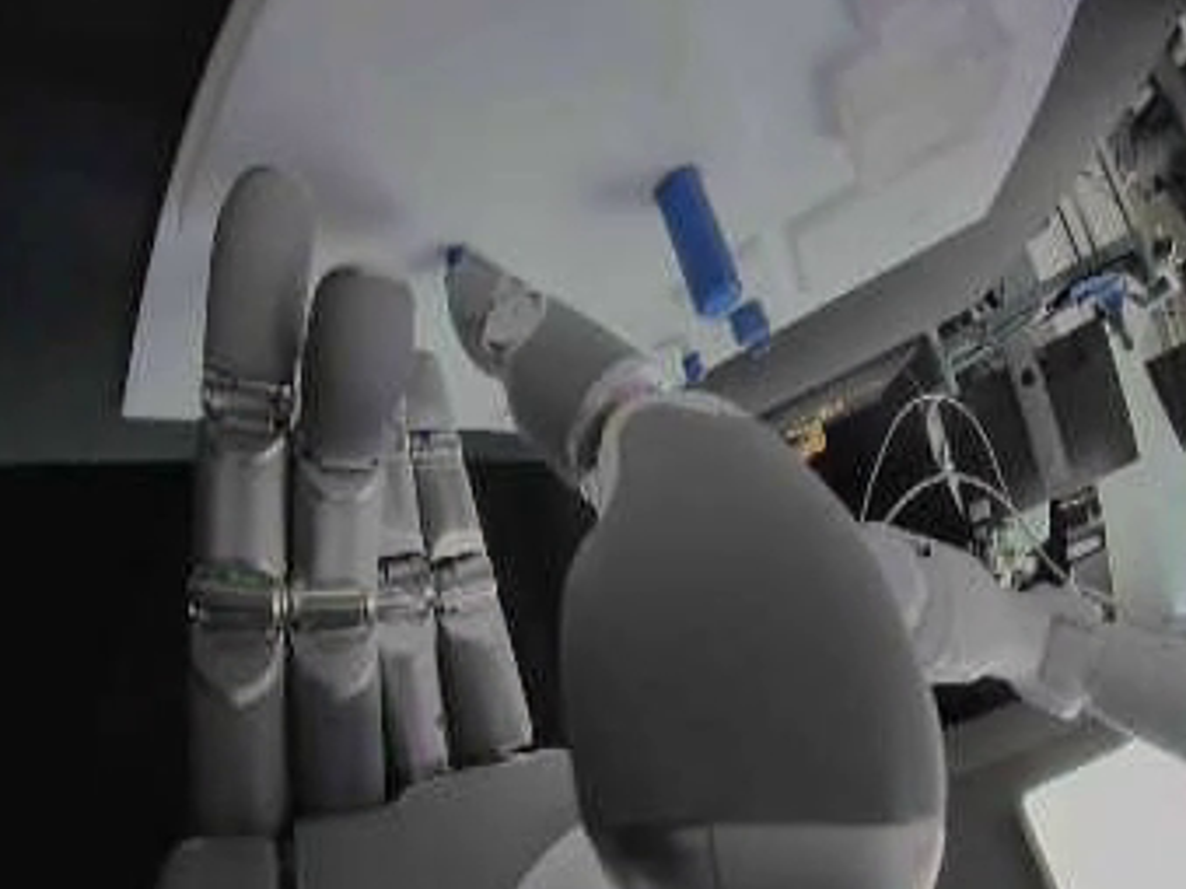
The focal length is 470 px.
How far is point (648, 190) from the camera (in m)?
0.155
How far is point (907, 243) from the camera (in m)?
0.245
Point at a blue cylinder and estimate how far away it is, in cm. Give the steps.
Pixel: (701, 250)
Endpoints: (672, 171), (724, 312)
Size in pixels = sqrt((724 - 672)^2 + (312 - 171)^2) = 150 px
True size: about 4.1 cm
Depth = focal length * true size / size in pixels = 470 * 4.1 / 150 = 12.8 cm
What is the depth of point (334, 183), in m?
0.107
